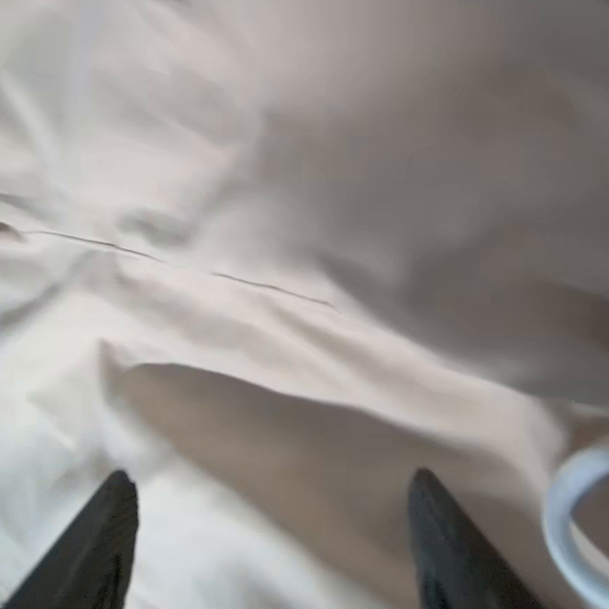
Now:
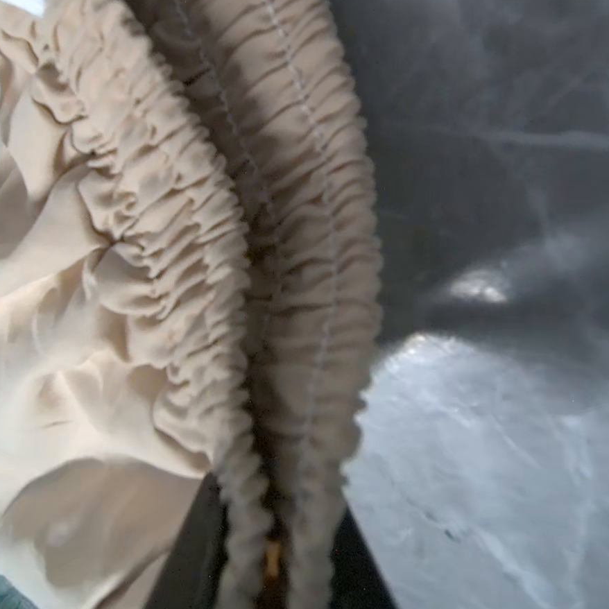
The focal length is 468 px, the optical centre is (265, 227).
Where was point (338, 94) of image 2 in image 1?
out of view
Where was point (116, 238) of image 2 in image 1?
out of view
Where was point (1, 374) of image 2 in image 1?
out of view
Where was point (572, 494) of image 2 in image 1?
out of view
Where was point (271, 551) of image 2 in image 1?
moved
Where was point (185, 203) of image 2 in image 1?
out of view
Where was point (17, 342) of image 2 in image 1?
out of view
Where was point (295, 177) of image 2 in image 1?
out of view
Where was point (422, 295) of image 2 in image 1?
out of view
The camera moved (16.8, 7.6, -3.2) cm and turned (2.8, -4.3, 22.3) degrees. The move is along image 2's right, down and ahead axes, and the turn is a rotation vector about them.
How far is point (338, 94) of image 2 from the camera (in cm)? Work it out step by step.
Same point in image 1: out of view, so can't triangulate
Depth: about 8.9 cm
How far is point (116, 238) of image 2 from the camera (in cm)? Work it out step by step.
Same point in image 1: out of view, so can't triangulate
Depth: about 12.1 cm
